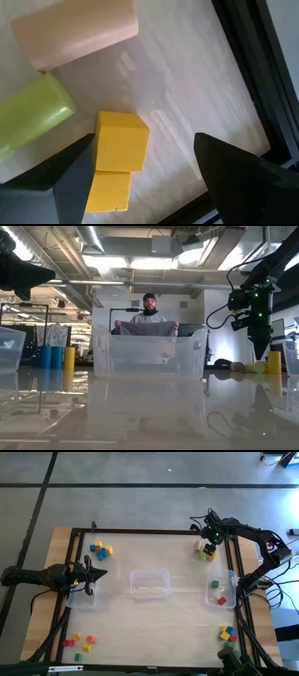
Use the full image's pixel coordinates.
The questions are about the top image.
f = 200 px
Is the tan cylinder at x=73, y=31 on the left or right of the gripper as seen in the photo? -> left
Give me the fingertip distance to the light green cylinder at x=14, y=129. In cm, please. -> 7.3
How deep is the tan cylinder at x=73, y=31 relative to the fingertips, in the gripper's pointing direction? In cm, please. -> 1.8
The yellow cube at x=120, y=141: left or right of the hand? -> left
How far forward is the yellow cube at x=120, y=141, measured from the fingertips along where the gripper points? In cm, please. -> 1.3
